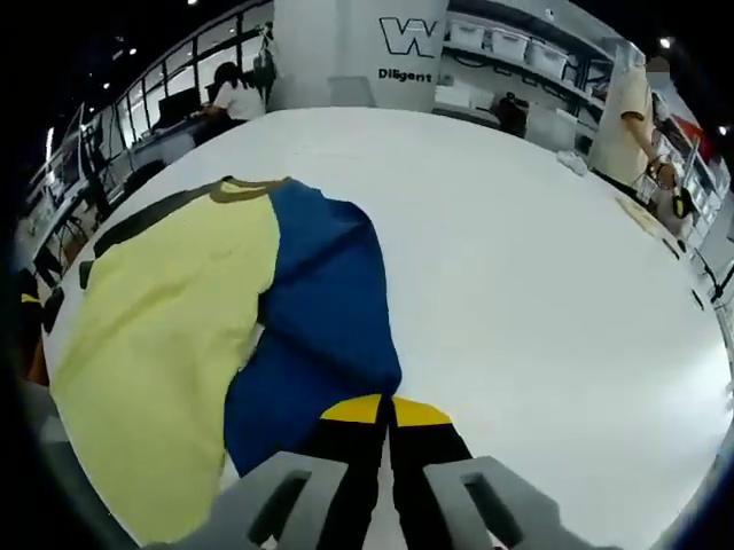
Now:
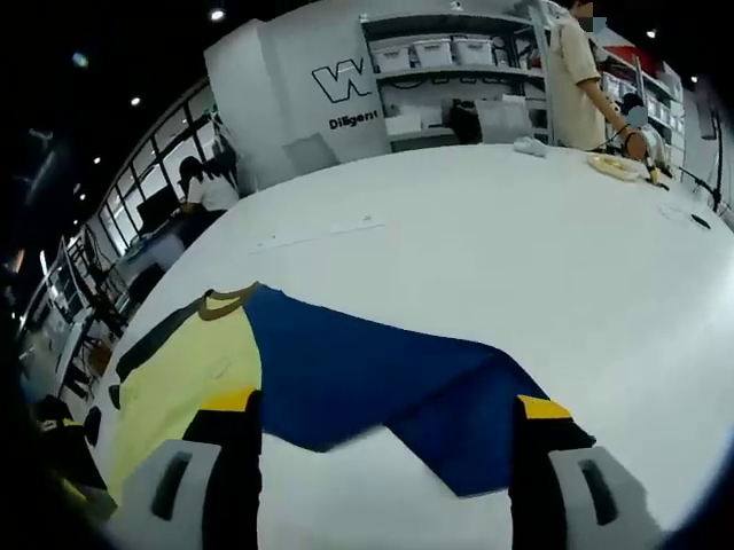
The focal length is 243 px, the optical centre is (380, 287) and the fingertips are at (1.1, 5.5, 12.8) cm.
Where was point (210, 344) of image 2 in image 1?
[218, 225]
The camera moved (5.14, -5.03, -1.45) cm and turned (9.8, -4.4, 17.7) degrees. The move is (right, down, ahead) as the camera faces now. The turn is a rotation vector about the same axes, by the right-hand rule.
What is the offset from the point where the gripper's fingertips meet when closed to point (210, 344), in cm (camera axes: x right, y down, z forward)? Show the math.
In image 1: (218, 225)
Lens distortion: too large to triangulate
Estimated depth ≈ 25.4 cm
Right of the camera ≈ -22.3 cm
Down from the camera ≈ 7.4 cm
Offset = (right, down, depth) - fingertips = (-22.3, 7.4, 25.4) - (1.1, 5.5, 12.8) = (-23.4, 1.9, 12.6) cm
Is that point where the fingertips would close? no
